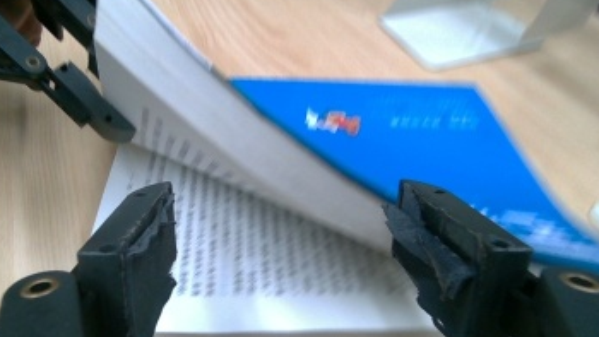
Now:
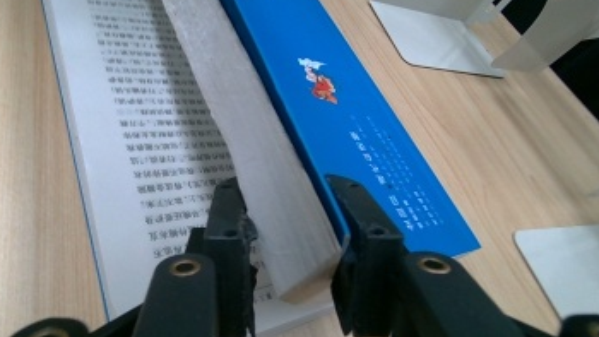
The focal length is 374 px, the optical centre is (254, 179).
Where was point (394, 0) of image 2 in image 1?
[404, 8]
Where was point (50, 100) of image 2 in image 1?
hidden
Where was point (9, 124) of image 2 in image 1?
hidden
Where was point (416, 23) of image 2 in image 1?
[431, 25]
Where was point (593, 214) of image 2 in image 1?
out of view
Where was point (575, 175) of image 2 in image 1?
out of view
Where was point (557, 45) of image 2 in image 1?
[585, 2]
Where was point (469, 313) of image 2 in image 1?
on the gripper
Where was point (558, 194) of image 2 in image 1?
out of view
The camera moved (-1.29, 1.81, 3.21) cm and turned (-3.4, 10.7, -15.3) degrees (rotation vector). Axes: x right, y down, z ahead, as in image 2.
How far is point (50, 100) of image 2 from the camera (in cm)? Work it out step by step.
Match in image 1: hidden, so can't triangulate
Depth by eye ≈ 17.6 cm
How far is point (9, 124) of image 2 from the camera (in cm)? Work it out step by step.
Match in image 1: hidden, so can't triangulate
Depth by eye ≈ 16.2 cm
